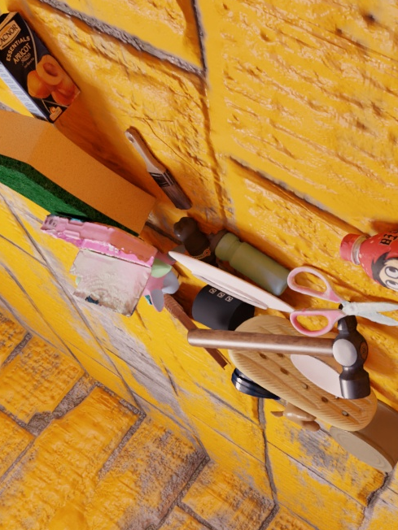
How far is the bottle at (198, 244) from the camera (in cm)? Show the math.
Opposite edges: (185, 216), (212, 265)
Actual size parallel to the image plane ~ 8.3 cm
Apparent size = sqrt((212 - 185)**2 + (265 - 216)**2) = 56 px
Focal length ~ 750 px
Distance = focal length * actual size / apparent size = 750 * 8.3 / 56 = 111.2 cm
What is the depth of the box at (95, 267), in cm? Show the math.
Opposite edges: (41, 229), (151, 269)
Actual size parallel to the image plane ~ 17.0 cm
Apparent size = sqrt((151 - 41)**2 + (269 - 229)**2) = 117 px
Distance = focal length * actual size / apparent size = 750 * 17.0 / 117 = 109.0 cm
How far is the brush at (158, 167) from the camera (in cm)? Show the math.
Opposite edges: (126, 130), (188, 209)
Actual size parallel to the image plane ~ 13.7 cm
Apparent size = sqrt((188 - 126)**2 + (209 - 130)**2) = 100 px
Distance = focal length * actual size / apparent size = 750 * 13.7 / 100 = 102.8 cm
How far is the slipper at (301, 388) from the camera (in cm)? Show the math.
Opposite edges: (239, 326), (367, 425)
Actual size parallel to the image plane ~ 26.1 cm
Apparent size = sqrt((367 - 239)**2 + (425 - 326)**2) = 162 px
Distance = focal length * actual size / apparent size = 750 * 26.1 / 162 = 120.8 cm
